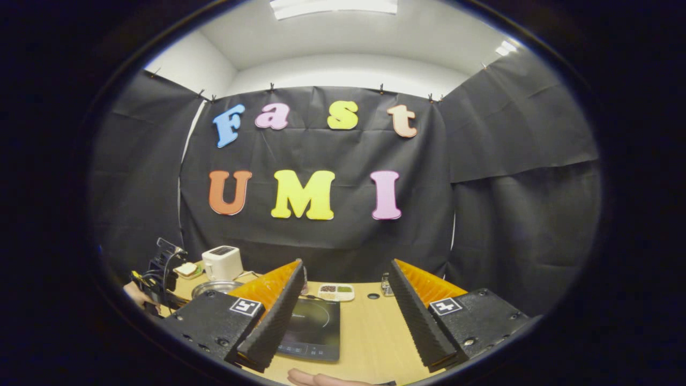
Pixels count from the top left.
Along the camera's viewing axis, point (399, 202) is 922 millimeters out.
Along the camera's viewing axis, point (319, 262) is 888 millimeters out.
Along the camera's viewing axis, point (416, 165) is 937 millimeters out.
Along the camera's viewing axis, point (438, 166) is 930 millimeters out.
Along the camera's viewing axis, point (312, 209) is 940 millimeters out.
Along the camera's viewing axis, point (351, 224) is 918 millimeters out.
